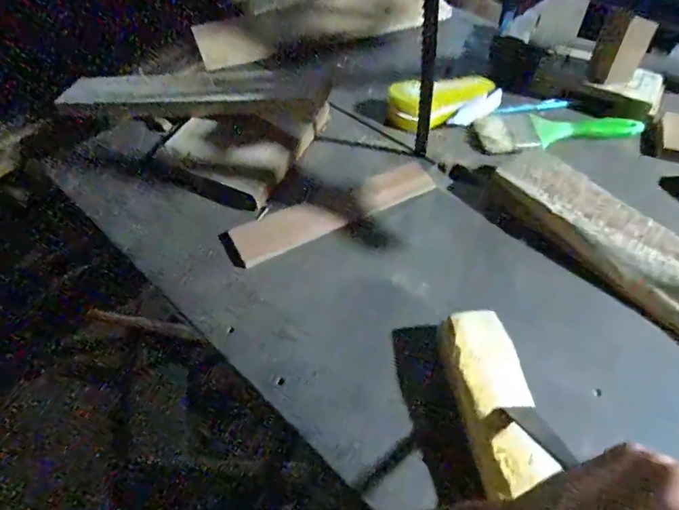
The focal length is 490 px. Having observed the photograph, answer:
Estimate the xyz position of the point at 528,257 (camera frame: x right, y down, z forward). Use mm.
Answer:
(187, 2, 485)

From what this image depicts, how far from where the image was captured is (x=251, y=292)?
1.540ft

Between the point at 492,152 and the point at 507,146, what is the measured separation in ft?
0.060

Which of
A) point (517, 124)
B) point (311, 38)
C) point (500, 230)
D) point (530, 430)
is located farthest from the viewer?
point (311, 38)

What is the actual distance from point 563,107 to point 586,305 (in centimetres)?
29.1

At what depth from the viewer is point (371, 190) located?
53.1 cm

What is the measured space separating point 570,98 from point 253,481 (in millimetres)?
579

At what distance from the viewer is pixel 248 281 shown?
47.7 cm

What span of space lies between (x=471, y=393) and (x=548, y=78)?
0.475m

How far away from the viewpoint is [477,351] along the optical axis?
389 mm

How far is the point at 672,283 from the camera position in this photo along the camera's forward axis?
0.429 meters

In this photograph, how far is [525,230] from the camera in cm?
49.0

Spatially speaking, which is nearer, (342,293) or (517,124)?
(342,293)

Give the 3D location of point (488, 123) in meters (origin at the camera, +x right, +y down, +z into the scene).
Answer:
(0.182, -0.161, 0.601)

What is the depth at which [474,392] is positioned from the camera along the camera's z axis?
0.366 metres

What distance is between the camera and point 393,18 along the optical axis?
0.730 m

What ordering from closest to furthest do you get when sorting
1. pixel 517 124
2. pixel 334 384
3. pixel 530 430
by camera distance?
1. pixel 530 430
2. pixel 334 384
3. pixel 517 124

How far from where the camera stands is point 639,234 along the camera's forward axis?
1.490 feet

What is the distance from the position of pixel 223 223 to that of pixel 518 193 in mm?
301

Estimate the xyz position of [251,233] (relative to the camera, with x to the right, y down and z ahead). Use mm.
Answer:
(-91, -22, 506)

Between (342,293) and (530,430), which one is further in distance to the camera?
(342,293)

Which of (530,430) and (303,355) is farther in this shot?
(303,355)

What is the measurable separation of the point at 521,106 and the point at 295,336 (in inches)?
16.62
